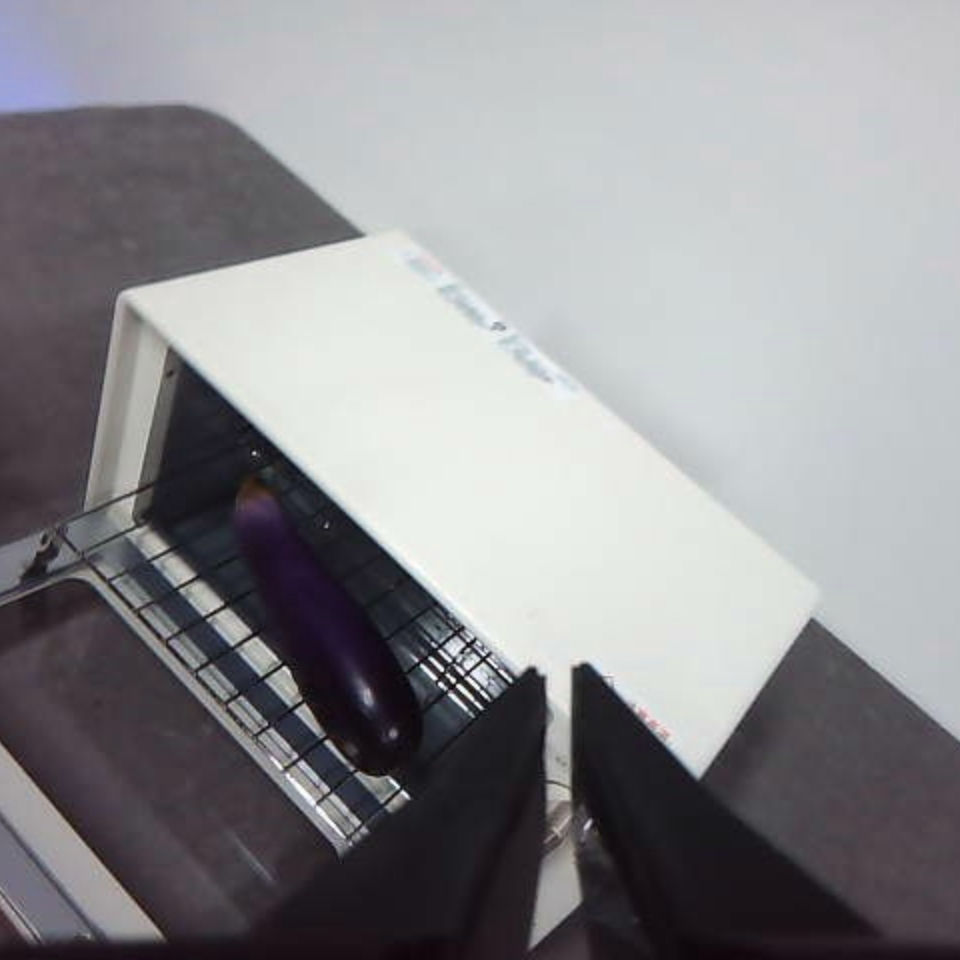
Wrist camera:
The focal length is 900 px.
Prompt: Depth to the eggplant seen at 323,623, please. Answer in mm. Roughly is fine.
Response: 467

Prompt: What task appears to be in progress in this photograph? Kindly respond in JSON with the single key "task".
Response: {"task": "placing an eggplant in a toaster oven or removing it from one"}

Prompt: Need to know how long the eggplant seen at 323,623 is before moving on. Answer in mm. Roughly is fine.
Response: 177

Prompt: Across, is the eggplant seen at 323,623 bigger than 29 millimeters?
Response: yep

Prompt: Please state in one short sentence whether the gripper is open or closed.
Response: The gripper is nearly closed, with only a narrow gap between its fingertips.

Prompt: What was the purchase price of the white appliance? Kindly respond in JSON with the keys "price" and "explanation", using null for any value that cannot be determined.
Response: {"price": null, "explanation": "The purchase price cannot be determined from the photograph."}

